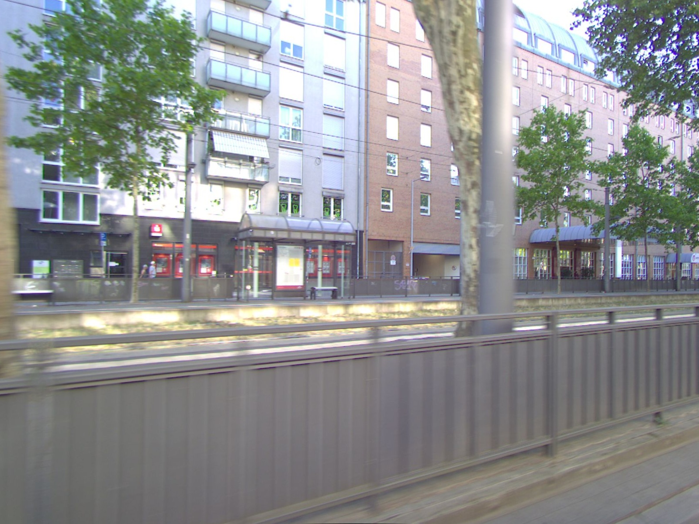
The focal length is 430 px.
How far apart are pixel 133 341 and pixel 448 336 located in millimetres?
6630

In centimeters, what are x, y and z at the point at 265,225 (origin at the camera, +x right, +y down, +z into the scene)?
(-299, -126, 1548)

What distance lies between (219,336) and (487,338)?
766 centimetres

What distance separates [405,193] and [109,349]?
1135 inches

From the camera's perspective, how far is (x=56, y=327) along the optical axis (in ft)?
35.7

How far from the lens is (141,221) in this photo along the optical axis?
2507 centimetres

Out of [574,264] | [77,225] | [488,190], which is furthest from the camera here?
[574,264]

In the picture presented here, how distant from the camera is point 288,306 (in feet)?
45.8

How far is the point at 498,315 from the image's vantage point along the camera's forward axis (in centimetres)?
298

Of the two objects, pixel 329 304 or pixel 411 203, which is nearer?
pixel 329 304

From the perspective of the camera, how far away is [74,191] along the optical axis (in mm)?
23548

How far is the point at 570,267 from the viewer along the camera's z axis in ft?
151

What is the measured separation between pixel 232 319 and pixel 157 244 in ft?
49.9

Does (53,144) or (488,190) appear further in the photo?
(53,144)

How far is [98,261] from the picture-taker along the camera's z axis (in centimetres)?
2562

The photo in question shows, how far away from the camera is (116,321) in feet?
37.9

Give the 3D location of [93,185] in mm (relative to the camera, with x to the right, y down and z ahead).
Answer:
(-14057, -4037, 23959)

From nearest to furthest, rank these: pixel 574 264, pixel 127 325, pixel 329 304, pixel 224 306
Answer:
pixel 127 325
pixel 224 306
pixel 329 304
pixel 574 264

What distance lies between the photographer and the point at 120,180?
1456 centimetres

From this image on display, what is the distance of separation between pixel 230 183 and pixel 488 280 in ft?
87.0

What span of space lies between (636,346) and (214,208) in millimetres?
26308

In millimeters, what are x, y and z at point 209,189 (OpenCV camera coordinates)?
(-9469, -4742, 29375)

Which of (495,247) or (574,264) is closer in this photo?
(495,247)
